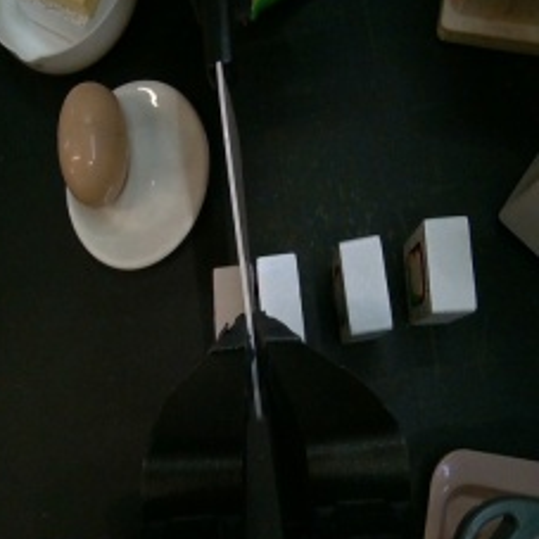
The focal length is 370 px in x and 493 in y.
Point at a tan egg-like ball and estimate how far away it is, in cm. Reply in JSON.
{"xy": [93, 129], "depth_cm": 24.3}
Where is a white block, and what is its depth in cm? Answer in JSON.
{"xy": [438, 264], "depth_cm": 19.4}
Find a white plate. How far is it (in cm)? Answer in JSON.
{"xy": [160, 203], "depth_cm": 26.7}
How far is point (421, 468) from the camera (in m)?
0.215
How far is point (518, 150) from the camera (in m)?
0.235
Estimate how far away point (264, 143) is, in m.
0.265
